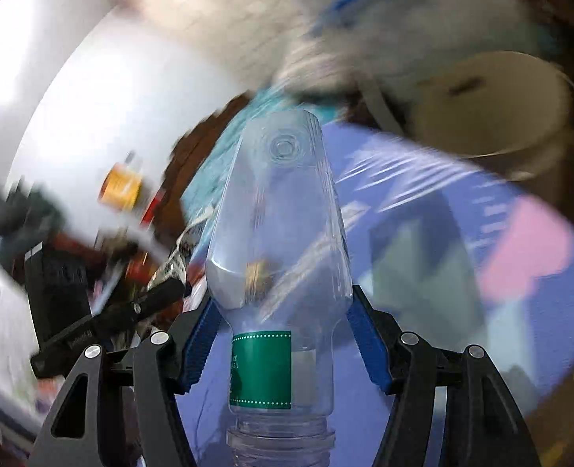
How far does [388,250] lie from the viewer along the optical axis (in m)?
0.18

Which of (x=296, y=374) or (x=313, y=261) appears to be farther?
(x=313, y=261)

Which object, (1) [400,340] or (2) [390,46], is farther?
(2) [390,46]

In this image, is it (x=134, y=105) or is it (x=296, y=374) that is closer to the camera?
(x=296, y=374)

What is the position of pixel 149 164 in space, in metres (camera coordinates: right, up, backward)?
(-1.398, 0.705, -2.132)

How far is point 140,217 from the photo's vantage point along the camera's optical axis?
2.22 m

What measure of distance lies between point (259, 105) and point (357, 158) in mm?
1911

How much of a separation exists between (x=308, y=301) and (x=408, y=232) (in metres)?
0.12

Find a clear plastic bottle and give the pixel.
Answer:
(281, 231)

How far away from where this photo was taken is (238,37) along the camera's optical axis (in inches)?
54.68

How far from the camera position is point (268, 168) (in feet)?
0.46

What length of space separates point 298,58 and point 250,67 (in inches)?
63.66

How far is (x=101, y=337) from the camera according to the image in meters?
0.13

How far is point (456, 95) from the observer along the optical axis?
25.7 cm

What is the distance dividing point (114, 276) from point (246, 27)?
236.0cm

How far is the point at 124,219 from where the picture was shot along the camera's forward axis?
2162 mm

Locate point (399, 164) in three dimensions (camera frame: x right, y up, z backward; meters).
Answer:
(0.113, 0.070, -0.220)

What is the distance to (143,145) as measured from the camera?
2064 mm
